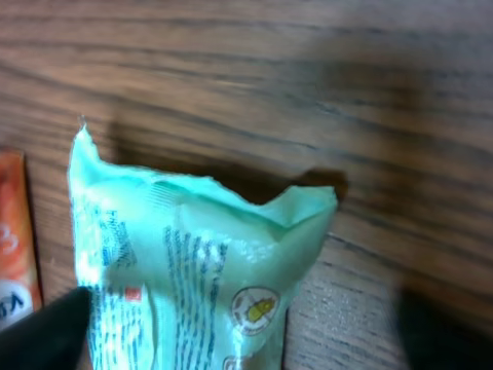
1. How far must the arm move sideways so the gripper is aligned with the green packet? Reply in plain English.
The lateral offset of the green packet from the gripper fingertips is 1.2 cm to the left.
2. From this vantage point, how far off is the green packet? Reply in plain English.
The green packet appears at a camera distance of 8.2 cm.
